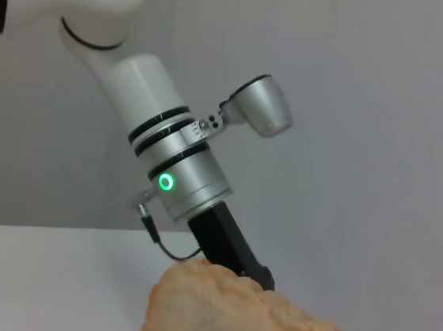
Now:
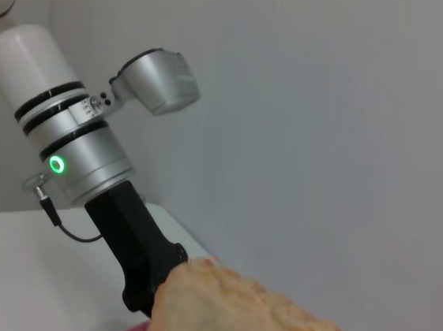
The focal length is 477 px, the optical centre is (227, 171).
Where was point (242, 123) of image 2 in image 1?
[322, 152]
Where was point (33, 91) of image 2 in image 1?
[147, 114]
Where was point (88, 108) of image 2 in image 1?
[197, 130]
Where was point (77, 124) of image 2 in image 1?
[187, 145]
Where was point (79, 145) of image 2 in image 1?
[185, 165]
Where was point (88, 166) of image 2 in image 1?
[193, 185]
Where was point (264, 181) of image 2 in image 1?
[344, 212]
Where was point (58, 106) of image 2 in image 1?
[168, 129]
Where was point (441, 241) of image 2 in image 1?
out of view
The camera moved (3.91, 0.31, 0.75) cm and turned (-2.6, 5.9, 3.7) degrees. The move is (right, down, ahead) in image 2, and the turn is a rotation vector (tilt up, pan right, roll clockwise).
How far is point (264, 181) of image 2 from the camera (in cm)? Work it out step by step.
In image 1: (344, 212)
Lens distortion: small
Corrected for the turn = (344, 212) rotated by (2.6, -5.9, -3.7) degrees = (294, 184)
Parallax in x = 294 - 264 = 30 px
Pixels from centre = 294 - 227 = 67 px
Depth = (focal length * move right - pixels from centre * move ahead) / parallax = (477 * 3.91 - 67 * 0.75) / 30 = (1865.07 - 50.25) / 30 = 1814.82 / 30 = 60.5 cm
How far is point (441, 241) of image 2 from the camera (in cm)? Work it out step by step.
In image 1: out of view, so can't triangulate
Estimated depth ~ 46.4 cm
